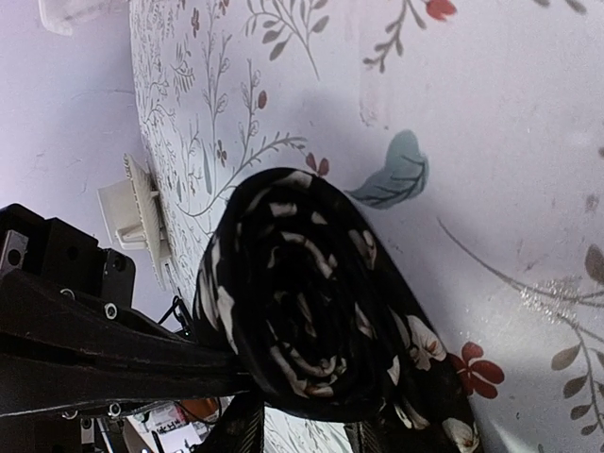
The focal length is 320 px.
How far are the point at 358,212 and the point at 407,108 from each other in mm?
30

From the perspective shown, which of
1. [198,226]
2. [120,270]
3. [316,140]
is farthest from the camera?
[198,226]

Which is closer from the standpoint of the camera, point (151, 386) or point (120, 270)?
point (151, 386)

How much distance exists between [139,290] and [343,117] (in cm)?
70.4

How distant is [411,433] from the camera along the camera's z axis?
0.060m

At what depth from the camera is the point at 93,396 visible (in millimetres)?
60

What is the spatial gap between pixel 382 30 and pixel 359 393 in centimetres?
8.3

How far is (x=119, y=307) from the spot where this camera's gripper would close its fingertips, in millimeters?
77

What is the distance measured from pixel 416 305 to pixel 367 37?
63 millimetres

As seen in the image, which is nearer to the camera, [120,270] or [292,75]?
[292,75]

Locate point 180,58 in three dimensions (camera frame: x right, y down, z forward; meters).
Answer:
(-0.083, -0.111, 0.187)

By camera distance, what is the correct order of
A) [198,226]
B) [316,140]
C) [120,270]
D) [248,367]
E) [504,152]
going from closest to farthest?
[504,152] → [248,367] → [316,140] → [120,270] → [198,226]

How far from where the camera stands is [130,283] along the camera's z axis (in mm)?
134

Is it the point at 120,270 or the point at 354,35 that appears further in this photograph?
the point at 120,270

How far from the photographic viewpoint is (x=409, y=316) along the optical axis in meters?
0.072

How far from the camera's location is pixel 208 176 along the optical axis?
193mm

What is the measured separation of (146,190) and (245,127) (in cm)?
34.6

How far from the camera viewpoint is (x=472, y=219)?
0.182 ft

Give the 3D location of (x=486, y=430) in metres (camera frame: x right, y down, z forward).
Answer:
(0.046, 0.052, 0.061)

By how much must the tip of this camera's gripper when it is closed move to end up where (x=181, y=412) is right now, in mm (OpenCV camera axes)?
(-319, 440, 609)

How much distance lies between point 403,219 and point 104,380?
0.082m

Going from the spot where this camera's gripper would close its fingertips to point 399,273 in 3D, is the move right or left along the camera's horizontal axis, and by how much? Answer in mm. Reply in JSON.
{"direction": "right", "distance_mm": 22}

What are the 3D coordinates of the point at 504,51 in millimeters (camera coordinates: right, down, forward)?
(32, -28, 40)

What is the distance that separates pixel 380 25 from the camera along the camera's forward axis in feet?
0.192

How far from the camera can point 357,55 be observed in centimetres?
6.7

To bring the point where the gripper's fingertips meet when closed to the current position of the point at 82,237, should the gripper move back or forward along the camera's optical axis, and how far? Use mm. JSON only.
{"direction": "forward", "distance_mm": 23}

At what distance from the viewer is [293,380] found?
0.221 ft
